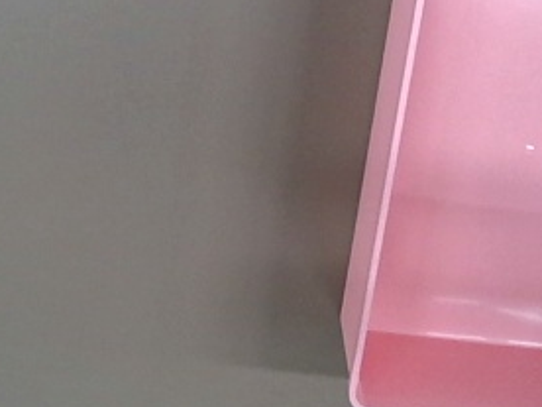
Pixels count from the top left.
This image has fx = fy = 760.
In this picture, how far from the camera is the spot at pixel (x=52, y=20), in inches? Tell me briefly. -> The range from the camera to the spot at pixel (x=52, y=20) is 19.7in.
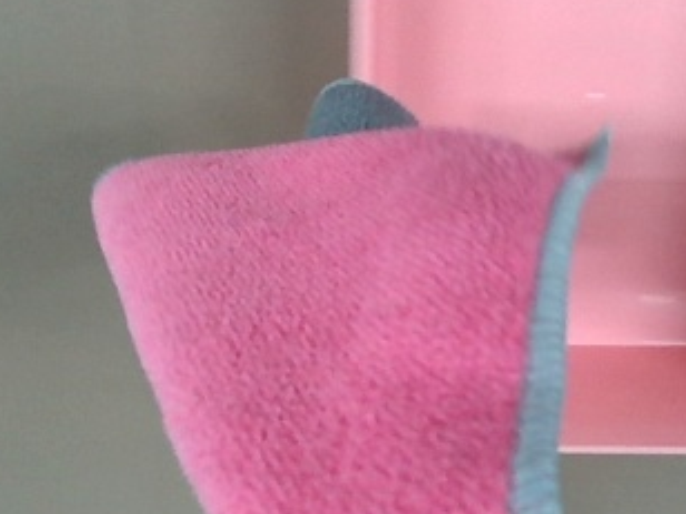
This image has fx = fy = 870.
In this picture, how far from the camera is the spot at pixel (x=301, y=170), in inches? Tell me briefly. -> The range from the camera to the spot at pixel (x=301, y=170) is 6.2in.
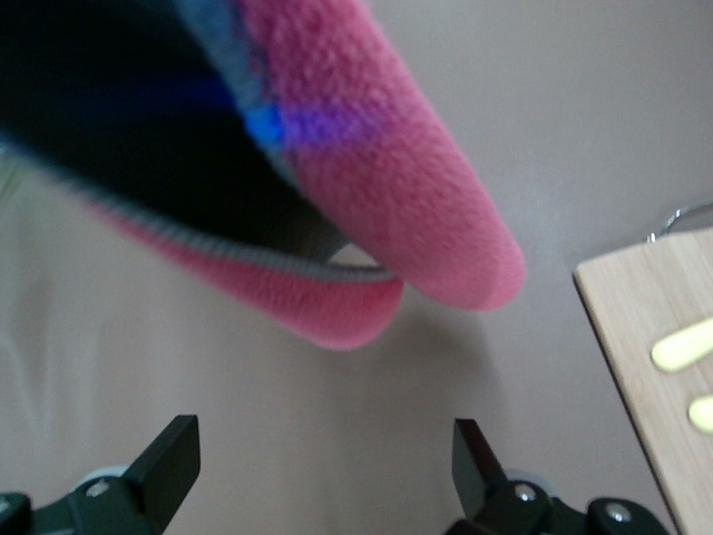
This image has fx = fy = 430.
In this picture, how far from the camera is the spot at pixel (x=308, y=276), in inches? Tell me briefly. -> The range from the camera to the spot at pixel (x=308, y=276) is 5.6in.
